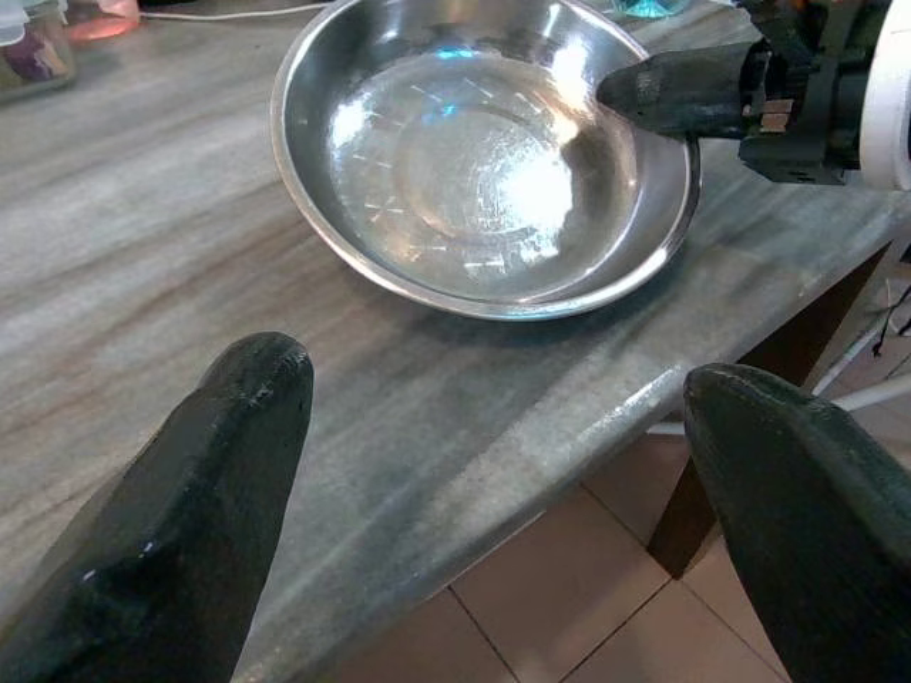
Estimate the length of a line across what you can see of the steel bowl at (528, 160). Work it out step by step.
True size ~ 15.7 cm
Endpoints: (278, 160), (698, 160)
Apparent size = 698 - 278 = 420 px
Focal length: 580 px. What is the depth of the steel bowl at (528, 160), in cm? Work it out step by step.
Depth = focal length * true size / apparent size = 580 * 15.7 / 420 = 21.7 cm
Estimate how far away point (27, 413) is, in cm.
17.1
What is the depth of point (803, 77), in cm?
18.4
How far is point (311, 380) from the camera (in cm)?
10.2
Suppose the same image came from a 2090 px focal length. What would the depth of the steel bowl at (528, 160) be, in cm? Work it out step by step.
Depth = focal length * true size / apparent size = 2090 * 15.7 / 420 = 78.1 cm
